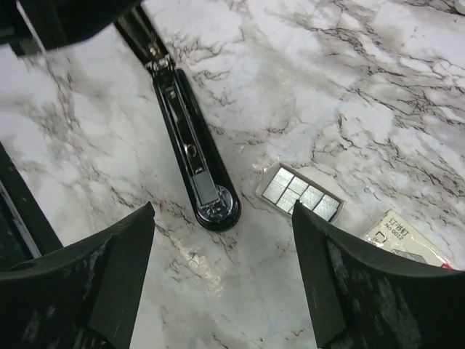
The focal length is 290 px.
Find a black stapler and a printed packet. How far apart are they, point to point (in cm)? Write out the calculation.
Black stapler: at (190, 138), depth ≈ 22.2 cm
Printed packet: at (407, 239), depth ≈ 17.8 cm
Offset across the image ≈ 15.8 cm
Depth offset = 22.2 − 17.8 = 4.4 cm
Total distance = √(offset across the image² + depth offset²) = √(15.8² + 4.4²) = 16.4 cm
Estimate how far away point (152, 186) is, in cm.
24.8
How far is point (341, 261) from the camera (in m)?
0.084
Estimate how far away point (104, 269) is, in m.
0.093
